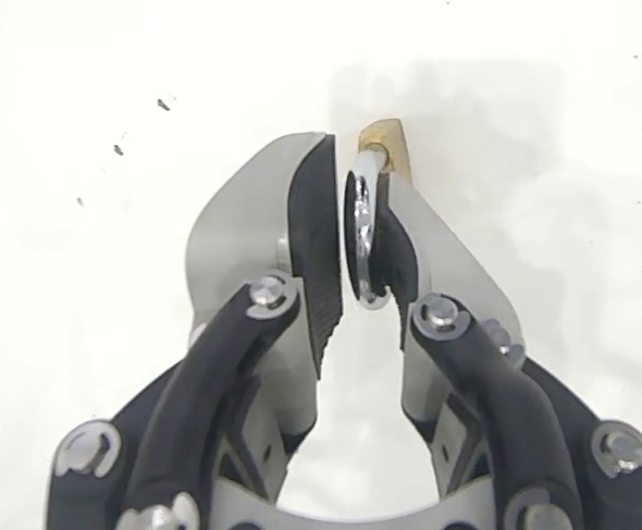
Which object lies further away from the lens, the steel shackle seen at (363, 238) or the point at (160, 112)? The farther one is the point at (160, 112).
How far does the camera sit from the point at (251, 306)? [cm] Roughly 7.9 centimeters.
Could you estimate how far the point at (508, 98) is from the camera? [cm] That's 14.8 centimeters.
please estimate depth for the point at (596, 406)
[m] 0.178 meters.
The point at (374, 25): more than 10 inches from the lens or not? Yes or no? No.
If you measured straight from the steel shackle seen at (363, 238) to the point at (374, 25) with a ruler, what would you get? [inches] The distance is about 3.3 inches.
